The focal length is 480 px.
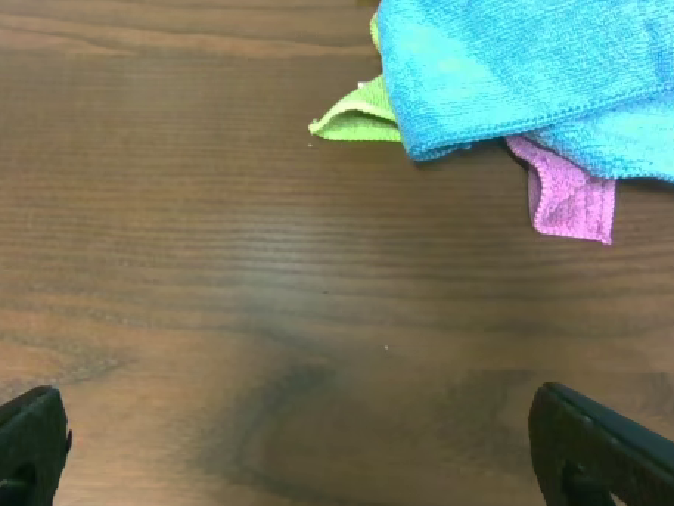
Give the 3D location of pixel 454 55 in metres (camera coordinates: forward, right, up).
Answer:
(0.226, 0.054, 0.092)

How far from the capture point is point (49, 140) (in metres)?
0.23

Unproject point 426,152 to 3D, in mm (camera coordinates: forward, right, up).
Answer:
(228, 42, 47)

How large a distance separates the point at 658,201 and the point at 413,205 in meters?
0.12

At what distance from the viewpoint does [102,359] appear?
0.595ft

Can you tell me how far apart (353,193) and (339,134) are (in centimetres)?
3.6

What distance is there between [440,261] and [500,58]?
3.74 inches

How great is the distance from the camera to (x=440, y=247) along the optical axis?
224 millimetres

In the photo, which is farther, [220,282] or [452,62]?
[452,62]

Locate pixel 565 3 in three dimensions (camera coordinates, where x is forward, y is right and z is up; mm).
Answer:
(209, 96, 106)

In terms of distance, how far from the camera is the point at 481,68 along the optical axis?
22.2 centimetres

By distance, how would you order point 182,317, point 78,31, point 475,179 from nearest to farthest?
point 182,317, point 475,179, point 78,31

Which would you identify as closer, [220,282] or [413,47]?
[220,282]

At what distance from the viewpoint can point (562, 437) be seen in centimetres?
8.5

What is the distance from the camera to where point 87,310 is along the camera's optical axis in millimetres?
190

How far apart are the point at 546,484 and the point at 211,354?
0.428 ft

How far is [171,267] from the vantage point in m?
0.20

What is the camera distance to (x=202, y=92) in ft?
0.84

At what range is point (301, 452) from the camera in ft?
0.57

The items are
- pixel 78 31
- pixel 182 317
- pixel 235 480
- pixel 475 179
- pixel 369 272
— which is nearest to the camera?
pixel 235 480

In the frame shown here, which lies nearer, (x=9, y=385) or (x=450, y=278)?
(x=9, y=385)

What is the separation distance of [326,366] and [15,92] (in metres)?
0.22

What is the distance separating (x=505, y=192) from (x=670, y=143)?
0.228ft
